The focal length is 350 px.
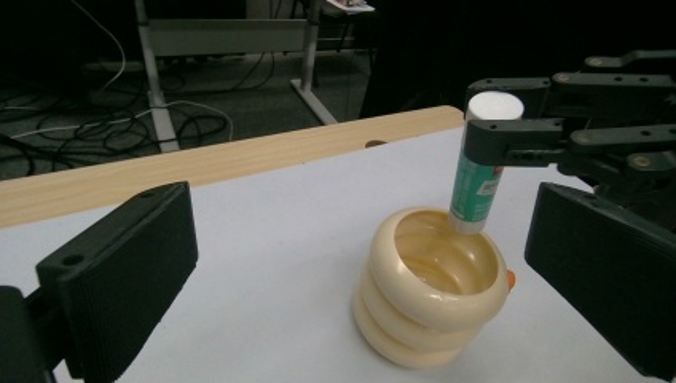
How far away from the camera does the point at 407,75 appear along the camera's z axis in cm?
139.2

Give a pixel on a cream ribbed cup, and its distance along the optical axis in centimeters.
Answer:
(431, 289), 22.4 centimeters

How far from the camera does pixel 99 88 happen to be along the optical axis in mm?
1606

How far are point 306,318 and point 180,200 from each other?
24.0cm

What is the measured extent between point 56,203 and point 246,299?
24.5 cm

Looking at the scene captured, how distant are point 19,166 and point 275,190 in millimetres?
1308

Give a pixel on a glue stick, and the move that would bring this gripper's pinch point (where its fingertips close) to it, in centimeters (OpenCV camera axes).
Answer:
[480, 168], offset (6.4, -1.8, 6.7)

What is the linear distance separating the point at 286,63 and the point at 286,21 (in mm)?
567

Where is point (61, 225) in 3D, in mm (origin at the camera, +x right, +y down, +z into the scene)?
(-262, 33, 326)

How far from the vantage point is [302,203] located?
1.308 feet

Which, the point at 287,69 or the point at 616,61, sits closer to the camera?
the point at 616,61

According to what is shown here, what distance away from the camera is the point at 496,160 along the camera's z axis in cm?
16.7

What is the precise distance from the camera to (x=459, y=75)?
1342mm

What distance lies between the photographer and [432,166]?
0.495 meters

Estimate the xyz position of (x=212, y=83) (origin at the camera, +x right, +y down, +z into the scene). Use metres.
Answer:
(-0.655, -0.568, 1.825)

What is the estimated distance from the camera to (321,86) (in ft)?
6.498

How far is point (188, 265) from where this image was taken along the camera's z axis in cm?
8.7

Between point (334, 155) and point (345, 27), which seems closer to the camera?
point (334, 155)

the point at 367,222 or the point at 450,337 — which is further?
the point at 367,222
